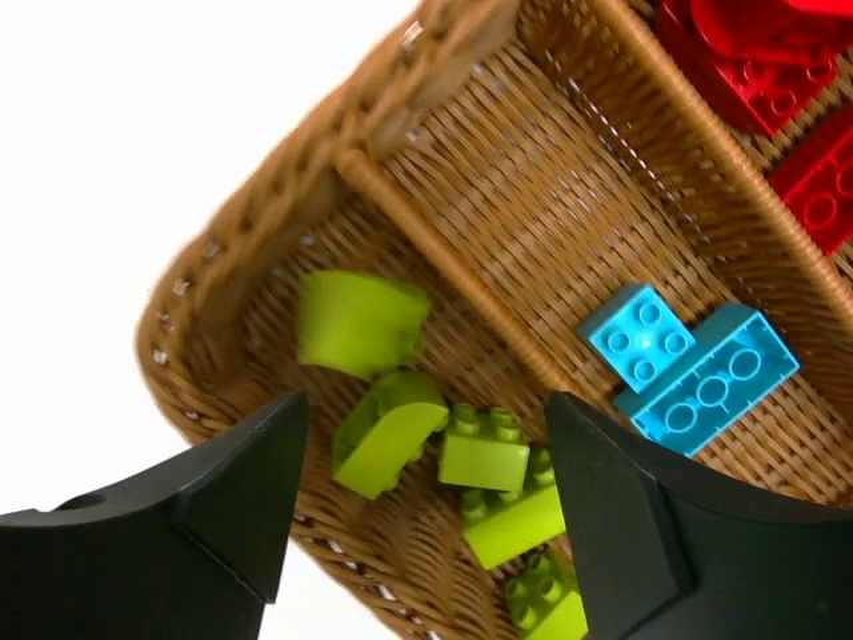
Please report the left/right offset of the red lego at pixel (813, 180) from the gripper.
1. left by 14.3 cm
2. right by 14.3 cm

2. right by 14.3 cm

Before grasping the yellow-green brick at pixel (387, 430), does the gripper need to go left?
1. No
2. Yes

2. Yes

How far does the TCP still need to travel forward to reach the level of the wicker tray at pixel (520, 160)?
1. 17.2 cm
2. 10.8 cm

2. 10.8 cm

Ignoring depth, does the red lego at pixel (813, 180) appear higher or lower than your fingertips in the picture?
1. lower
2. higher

2. higher

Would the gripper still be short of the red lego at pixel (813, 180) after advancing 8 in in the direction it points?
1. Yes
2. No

2. No

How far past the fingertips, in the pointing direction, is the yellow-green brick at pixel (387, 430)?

1.7 cm

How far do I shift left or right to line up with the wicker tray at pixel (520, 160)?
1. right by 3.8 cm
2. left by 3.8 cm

1. right by 3.8 cm

